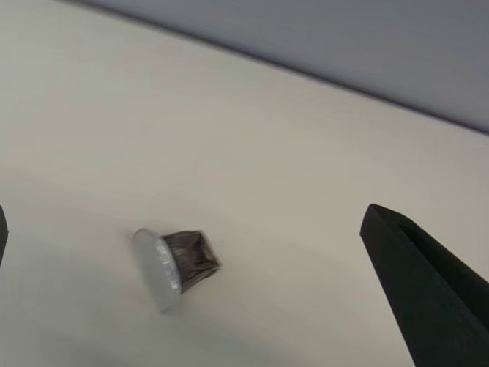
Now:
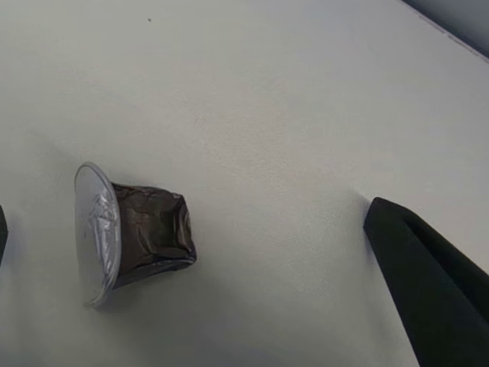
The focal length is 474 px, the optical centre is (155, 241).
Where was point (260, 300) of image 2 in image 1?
[256, 280]
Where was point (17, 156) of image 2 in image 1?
[89, 237]
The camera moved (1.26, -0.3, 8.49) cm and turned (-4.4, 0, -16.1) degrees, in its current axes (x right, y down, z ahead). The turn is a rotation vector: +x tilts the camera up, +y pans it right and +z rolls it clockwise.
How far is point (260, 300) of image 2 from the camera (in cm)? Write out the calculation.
Match in image 1: (256, 280)
Lens distortion: small
Corrected for the turn = (256, 280) rotated by (4.4, 0, 16.1) degrees = (246, 270)
Disparity in y = 270 - 300 = -30 px
Pixels from centre = 270 - 241 = 29 px
Depth = (focal length * move down - pixels from centre * move ahead) / disparity = (474 * (-0.3) - 29 * 8.49) / (-30) = (-142.2 - 246.21) / (-30) = -388.41 / (-30) = 12.9 cm
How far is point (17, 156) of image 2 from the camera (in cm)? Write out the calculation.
Match in image 1: (89, 237)
Lens distortion: small
Corrected for the turn = (89, 237) rotated by (4.4, 0, 16.1) degrees = (97, 183)
Disparity in x = 97 - 17 = 80 px
Pixels from centre = 97 - 155 = -58 px
Depth = (focal length * move right - pixels from centre * move ahead) / disparity = (474 * 1.26 - (-58) * 8.49) / 80 = (597.24 - (-492.42)) / 80 = 1089.66 / 80 = 13.6 cm
